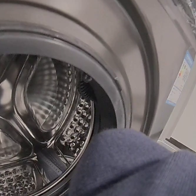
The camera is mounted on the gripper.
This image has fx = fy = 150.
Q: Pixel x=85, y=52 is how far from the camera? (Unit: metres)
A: It's 0.140 m away.
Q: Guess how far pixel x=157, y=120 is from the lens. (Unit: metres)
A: Looks like 0.283 m.
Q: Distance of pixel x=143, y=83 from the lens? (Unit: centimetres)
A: That's 21.8 cm.
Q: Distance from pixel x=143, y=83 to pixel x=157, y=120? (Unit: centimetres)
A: Looks like 10.3 cm.
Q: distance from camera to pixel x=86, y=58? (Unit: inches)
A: That's 5.5 in.
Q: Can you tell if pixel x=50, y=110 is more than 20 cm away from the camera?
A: yes
